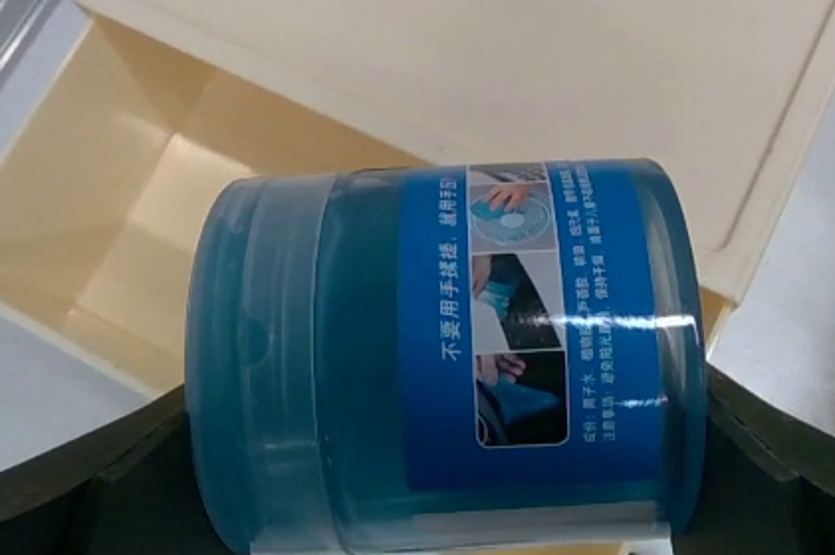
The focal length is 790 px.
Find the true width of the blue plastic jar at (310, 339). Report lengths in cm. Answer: ~6.9 cm
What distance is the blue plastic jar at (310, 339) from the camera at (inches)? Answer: ~4.1 in
